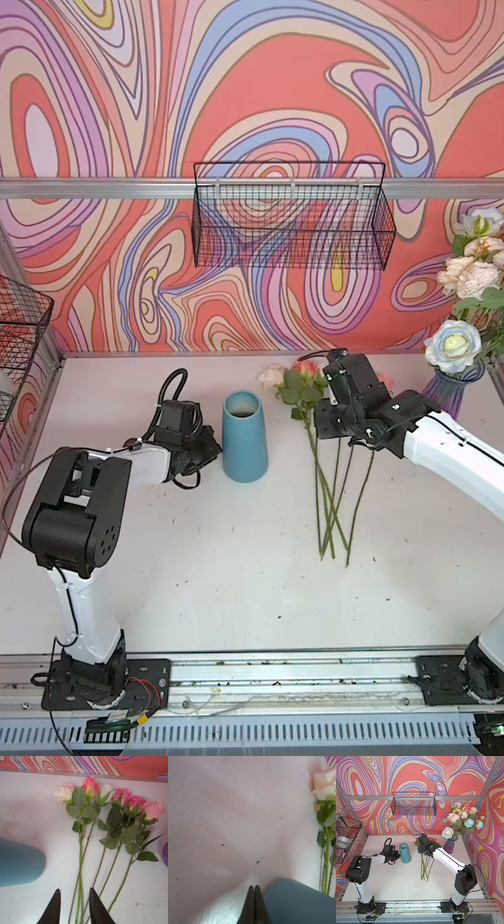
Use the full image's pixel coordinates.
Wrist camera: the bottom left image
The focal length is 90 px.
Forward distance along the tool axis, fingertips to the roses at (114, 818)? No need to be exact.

0.22 m

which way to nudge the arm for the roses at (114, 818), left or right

right

